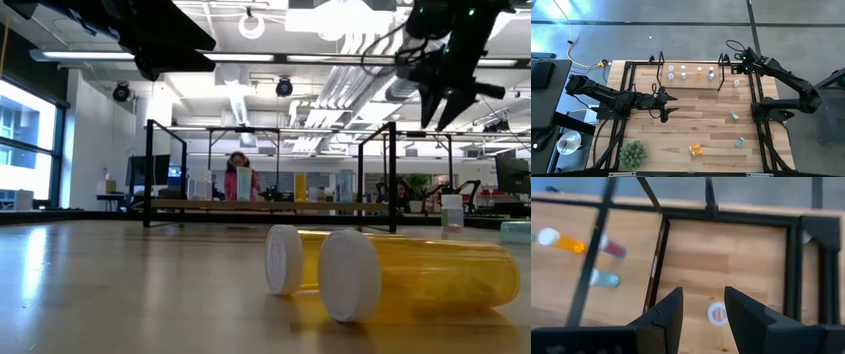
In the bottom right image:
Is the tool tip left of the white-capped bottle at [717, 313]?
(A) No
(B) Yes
B
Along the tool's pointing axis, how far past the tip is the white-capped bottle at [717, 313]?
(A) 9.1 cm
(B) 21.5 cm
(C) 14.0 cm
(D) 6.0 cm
C
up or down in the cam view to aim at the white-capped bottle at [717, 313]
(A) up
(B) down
B
